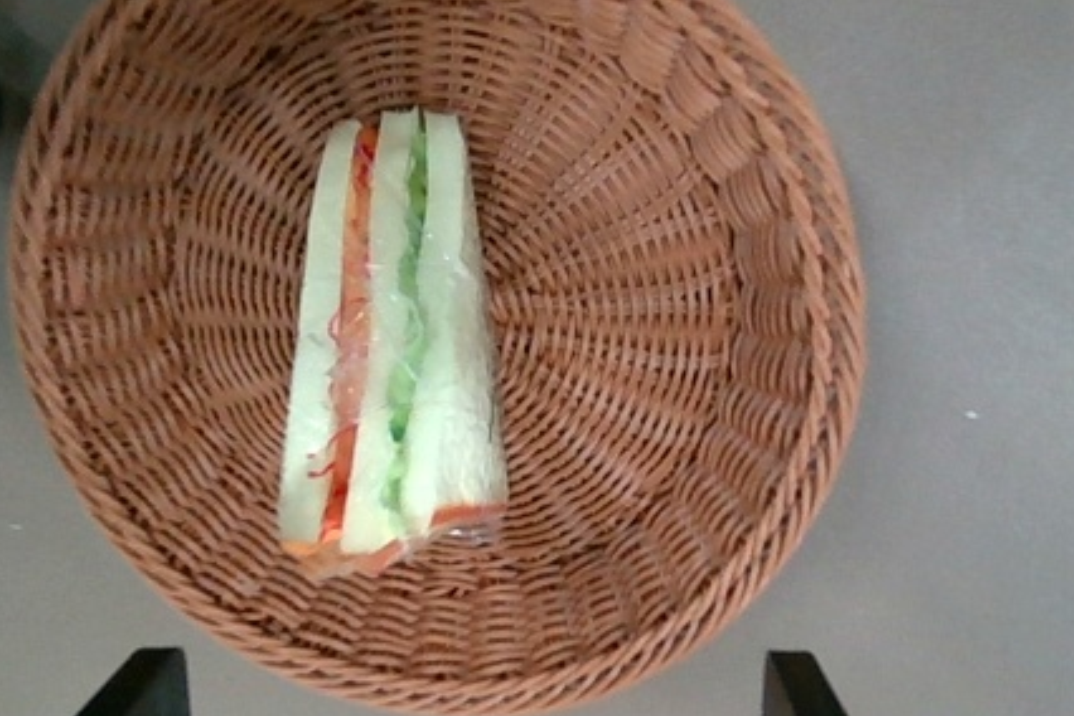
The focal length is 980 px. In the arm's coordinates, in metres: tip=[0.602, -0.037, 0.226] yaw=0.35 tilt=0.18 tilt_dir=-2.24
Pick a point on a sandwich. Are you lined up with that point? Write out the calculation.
Sandwich: pixel (394, 339)
Where the gripper would land: (604, 353)
Gap right in the picture ~ -0.055 m
Gap up in the picture ~ 0.021 m
Picture right, in the arm's axes = (cos(yaw), sin(yaw)) = (cos(0.35), sin(0.35)) = (0.939, 0.343)
Picture up, in the arm's axes = (-sin(yaw), cos(yaw)) = (-0.343, 0.939)
Move = gap right * picture right + gap up * picture up = -0.055 * (0.939, 0.343) + 0.021 * (-0.343, 0.939) = (-0.059, 0.001) m
Target = tip + move = (0.602, -0.037) + (-0.059, 0.001) = (0.543, -0.036) m
Length of the move = sqrt((-0.059)**2 + 0.001**2) = 0.059 m
Lined up (within 0.02 m)? 0.059 >= 0.02, so no
